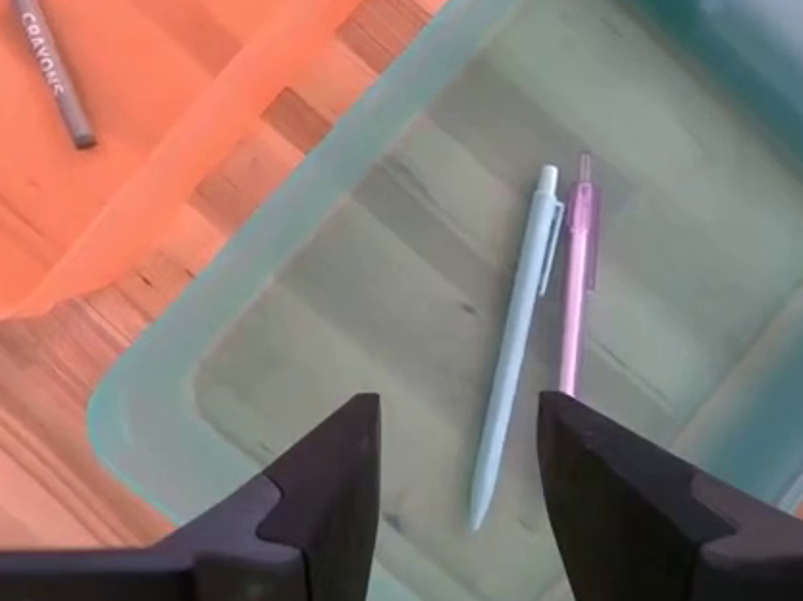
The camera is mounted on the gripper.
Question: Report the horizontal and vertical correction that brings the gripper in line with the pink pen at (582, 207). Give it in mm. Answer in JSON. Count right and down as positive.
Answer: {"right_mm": 58, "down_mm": -7}

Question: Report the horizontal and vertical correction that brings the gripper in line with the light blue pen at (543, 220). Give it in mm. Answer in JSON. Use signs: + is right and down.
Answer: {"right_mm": 43, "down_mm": -2}

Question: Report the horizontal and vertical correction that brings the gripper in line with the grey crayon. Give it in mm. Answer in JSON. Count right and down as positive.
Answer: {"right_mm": -143, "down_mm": -56}

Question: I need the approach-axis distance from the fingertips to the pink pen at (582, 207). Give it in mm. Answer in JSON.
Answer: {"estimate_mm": 154}

